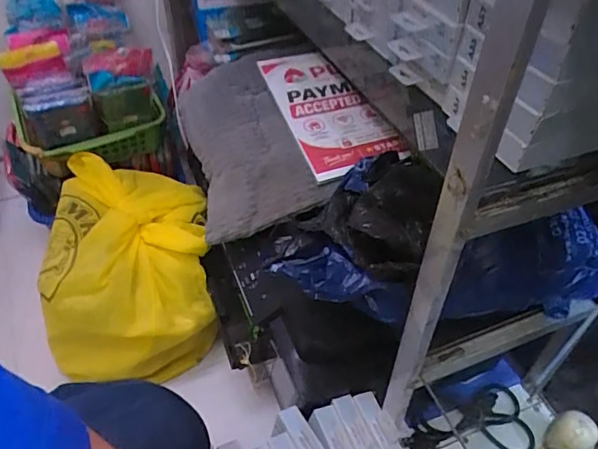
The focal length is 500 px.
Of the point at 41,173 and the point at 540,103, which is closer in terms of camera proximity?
the point at 540,103

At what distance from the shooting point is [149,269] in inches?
30.13

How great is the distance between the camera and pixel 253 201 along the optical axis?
731 mm

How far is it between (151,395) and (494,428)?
50.9 cm

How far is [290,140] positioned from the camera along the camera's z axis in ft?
2.459

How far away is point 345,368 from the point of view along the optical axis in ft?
2.093

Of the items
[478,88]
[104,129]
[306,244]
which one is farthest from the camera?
[104,129]

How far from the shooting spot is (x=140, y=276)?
2.509ft

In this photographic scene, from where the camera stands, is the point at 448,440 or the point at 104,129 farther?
the point at 104,129

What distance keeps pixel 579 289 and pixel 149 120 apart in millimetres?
799

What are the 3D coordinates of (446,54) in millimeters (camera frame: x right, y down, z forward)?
(128, -147, 437)

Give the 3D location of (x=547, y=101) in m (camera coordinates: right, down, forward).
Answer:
(0.175, -0.086, 0.355)

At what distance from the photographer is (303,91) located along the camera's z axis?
32.98 inches

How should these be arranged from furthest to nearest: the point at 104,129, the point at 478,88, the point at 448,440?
1. the point at 104,129
2. the point at 448,440
3. the point at 478,88

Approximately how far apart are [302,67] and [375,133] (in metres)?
0.265

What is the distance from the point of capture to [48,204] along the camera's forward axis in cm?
101.1

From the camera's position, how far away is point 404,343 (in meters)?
0.497

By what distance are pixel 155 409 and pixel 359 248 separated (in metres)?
0.246

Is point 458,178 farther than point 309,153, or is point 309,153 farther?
point 309,153

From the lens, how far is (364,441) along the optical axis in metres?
0.580

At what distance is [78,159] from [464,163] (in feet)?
2.470

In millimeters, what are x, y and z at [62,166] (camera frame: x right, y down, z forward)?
(-425, -104, 905)

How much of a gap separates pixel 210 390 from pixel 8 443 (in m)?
0.651
